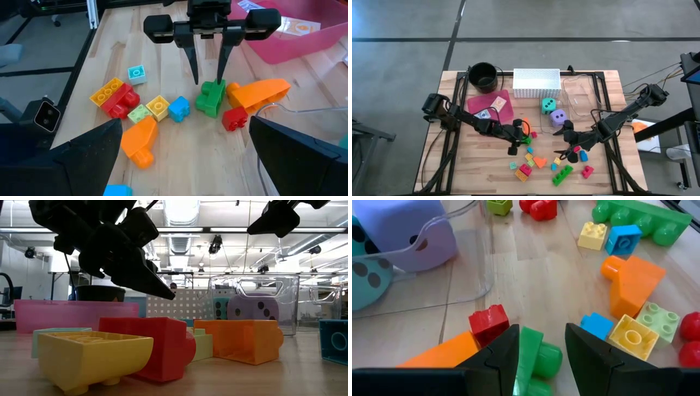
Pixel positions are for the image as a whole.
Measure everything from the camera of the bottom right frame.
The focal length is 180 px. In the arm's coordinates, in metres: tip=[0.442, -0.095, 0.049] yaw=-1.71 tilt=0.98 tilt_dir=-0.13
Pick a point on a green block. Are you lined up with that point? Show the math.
Green block: pixel (534, 357)
Where the gripper would land if lowered straight down: (541, 350)
Offset right in the image ≈ -0.006 m
Offset up in the image ≈ -0.006 m
Image right, in the arm's axes = (cos(yaw), sin(yaw)) = (cos(-1.71), sin(-1.71)) = (-0.139, -0.990)
Image up, in the arm's axes = (-sin(yaw), cos(yaw)) = (0.990, -0.139)
Move = offset right × image right + offset up × image up = -0.006 × (-0.139, -0.990) + (-0.006) × (0.990, -0.139) = (-0.005, 0.007) m
Target = tip + move = (0.442, -0.095) + (-0.005, 0.007) = (0.437, -0.088) m
Length of the move = √((-0.005)² + 0.007²) = 0.009 m
Lined up (within 0.02 m)? 0.009 < 0.02, so yes
